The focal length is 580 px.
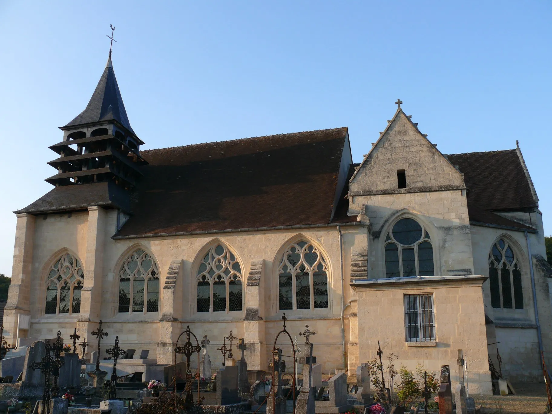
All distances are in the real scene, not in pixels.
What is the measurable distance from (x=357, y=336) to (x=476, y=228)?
702 centimetres

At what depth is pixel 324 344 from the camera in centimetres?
2177

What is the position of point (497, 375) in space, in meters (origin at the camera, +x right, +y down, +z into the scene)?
(7.39, 5.61, 19.23)

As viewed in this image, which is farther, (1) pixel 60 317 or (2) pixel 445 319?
(1) pixel 60 317

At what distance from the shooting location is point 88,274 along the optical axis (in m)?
24.6

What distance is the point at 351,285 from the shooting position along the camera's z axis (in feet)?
61.6

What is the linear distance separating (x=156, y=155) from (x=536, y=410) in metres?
22.7

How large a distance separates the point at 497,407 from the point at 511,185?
13.7 metres

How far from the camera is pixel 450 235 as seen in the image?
21.9 metres

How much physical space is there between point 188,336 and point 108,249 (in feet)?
43.7

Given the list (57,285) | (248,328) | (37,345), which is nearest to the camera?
(37,345)

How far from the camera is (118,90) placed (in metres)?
30.9

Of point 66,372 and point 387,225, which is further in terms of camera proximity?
point 387,225

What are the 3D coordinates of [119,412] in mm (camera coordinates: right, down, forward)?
(-3412, 4473, 12547)

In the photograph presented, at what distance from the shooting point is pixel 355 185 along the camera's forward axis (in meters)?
23.3

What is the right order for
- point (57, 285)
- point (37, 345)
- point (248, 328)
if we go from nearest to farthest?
point (37, 345), point (248, 328), point (57, 285)

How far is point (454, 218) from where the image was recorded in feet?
72.3

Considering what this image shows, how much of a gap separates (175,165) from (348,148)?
8.81 meters

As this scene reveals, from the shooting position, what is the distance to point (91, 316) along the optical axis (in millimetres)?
23781

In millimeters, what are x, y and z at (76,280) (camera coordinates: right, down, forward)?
(-8877, 3246, 25578)

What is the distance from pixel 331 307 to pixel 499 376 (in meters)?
6.40

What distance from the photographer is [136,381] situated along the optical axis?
1836 cm

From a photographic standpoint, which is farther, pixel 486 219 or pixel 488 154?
pixel 488 154
